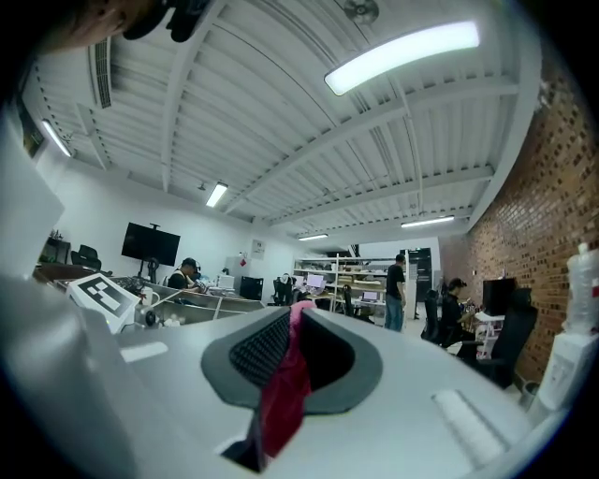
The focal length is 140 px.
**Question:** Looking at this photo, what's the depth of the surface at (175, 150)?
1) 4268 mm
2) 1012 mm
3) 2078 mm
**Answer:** 3) 2078 mm

